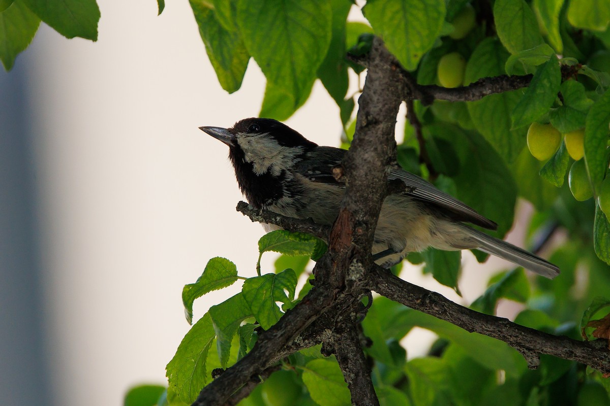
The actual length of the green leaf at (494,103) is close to 41 millimeters.
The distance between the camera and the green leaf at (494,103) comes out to 295 millimeters.
